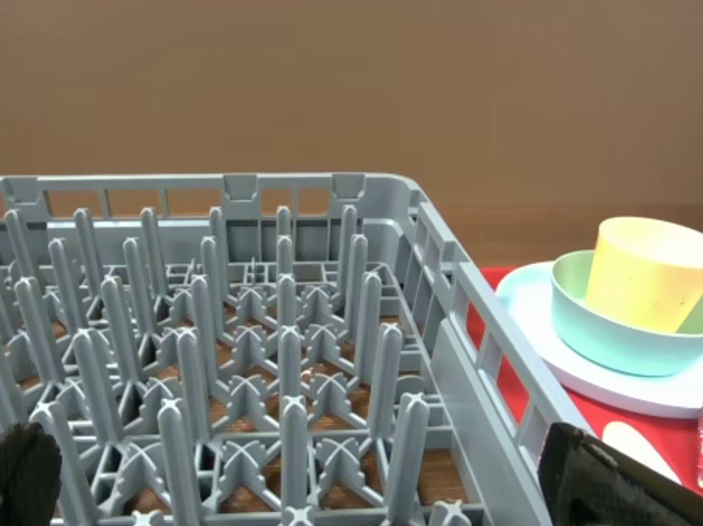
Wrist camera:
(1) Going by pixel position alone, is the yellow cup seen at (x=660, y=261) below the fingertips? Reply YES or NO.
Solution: NO
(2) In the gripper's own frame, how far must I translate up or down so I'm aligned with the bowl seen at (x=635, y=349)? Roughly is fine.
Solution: 12 centimetres down
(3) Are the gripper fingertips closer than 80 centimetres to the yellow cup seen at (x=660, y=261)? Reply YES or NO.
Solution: YES
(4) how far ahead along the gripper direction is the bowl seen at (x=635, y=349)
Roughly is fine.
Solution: Approx. 21 centimetres
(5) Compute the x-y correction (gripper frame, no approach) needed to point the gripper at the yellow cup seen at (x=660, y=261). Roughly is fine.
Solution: 23 centimetres right; 6 centimetres down
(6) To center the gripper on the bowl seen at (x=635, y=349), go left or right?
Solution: Right
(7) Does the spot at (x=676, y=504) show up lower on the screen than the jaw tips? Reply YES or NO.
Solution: YES
